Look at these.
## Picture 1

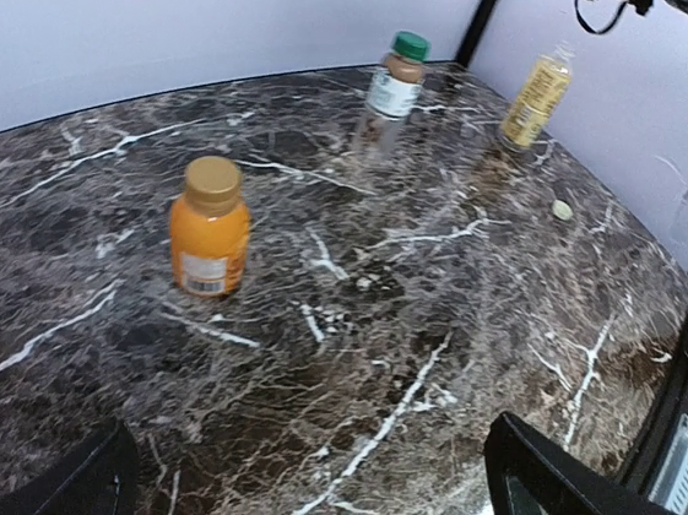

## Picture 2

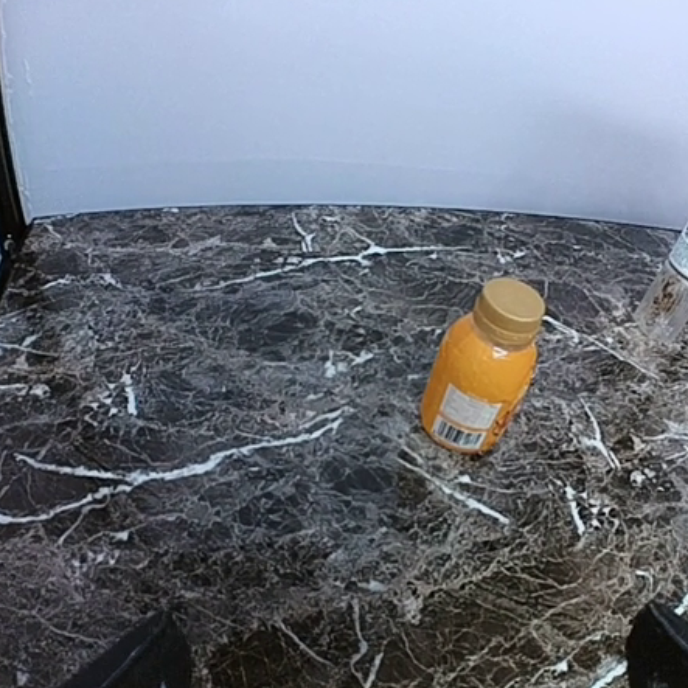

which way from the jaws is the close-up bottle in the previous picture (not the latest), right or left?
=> left
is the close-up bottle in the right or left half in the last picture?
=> right
